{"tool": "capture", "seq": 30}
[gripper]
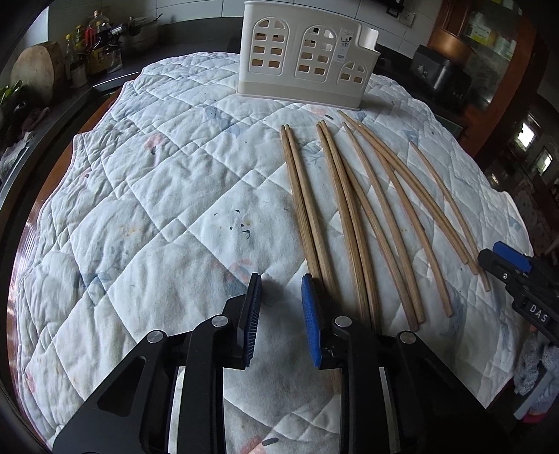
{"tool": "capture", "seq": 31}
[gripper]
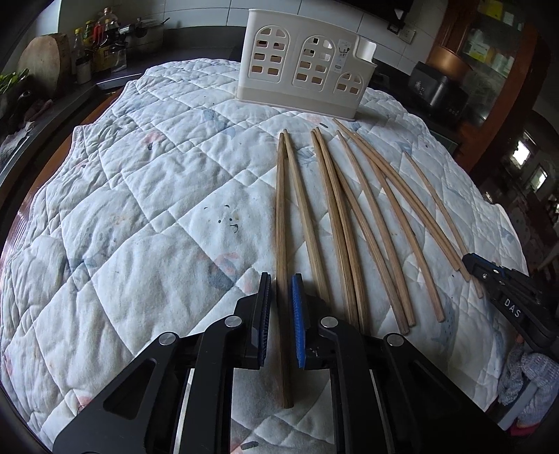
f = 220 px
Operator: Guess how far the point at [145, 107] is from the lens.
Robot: 23.5 centimeters
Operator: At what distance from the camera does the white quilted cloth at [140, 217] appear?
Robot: 13.3 centimeters
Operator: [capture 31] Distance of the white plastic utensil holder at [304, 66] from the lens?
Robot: 23.5 centimeters
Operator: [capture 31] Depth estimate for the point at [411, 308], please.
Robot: 12.6 centimeters
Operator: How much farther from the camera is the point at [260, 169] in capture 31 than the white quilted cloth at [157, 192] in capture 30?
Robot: 3.2 centimeters
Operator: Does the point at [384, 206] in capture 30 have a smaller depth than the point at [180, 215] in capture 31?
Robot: No
